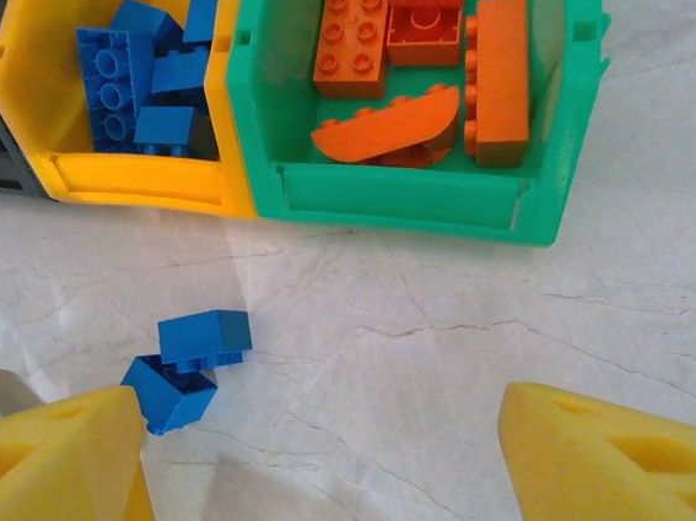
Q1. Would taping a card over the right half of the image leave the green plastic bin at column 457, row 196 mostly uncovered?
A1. no

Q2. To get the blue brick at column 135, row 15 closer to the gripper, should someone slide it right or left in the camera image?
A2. right

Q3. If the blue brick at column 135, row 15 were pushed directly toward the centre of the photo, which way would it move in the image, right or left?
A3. right

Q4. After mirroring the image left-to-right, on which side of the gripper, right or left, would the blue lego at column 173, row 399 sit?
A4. right

